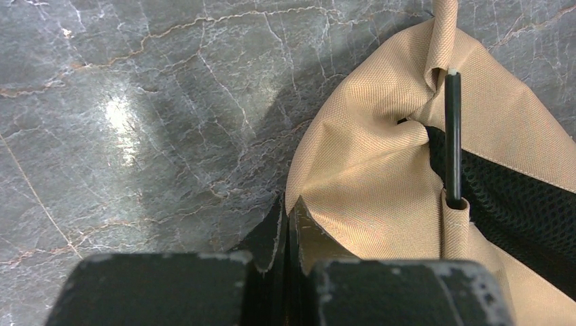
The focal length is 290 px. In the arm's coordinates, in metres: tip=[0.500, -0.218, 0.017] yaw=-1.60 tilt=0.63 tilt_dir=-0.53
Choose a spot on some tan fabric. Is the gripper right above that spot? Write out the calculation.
Tan fabric: pixel (365, 180)
Spot straight below the gripper: (286, 197)
Error right in the image ≈ 0.038 m
Error up in the image ≈ 0.009 m
Image right, in the arm's axes = (cos(yaw), sin(yaw)) = (cos(-1.60), sin(-1.60)) = (-0.029, -1.000)
Image up, in the arm's axes = (-sin(yaw), cos(yaw)) = (1.000, -0.029)
Move = error right · image right + error up · image up = 0.038 · (-0.029, -1.000) + 0.009 · (1.000, -0.029) = (0.008, -0.038) m
Goal = tip + move = (0.500, -0.218) + (0.008, -0.038) = (0.508, -0.256) m
Distance to move = √(0.008² + (-0.038)²) = 0.039 m
Lined up (within 0.02 m)? 0.039 ≥ 0.02, so no
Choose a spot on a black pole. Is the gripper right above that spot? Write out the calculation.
Black pole: pixel (452, 95)
Spot straight below the gripper: (286, 197)
Error right in the image ≈ 0.065 m
Error up in the image ≈ 0.053 m
Image right, in the arm's axes = (cos(yaw), sin(yaw)) = (cos(-1.60), sin(-1.60)) = (-0.029, -1.000)
Image up, in the arm's axes = (-sin(yaw), cos(yaw)) = (1.000, -0.029)
Move = error right · image right + error up · image up = 0.065 · (-0.029, -1.000) + 0.053 · (1.000, -0.029) = (0.051, -0.067) m
Goal = tip + move = (0.500, -0.218) + (0.051, -0.067) = (0.551, -0.285) m
Distance to move = √(0.051² + (-0.067)²) = 0.084 m
Lined up (within 0.02 m)? 0.084 ≥ 0.02, so no
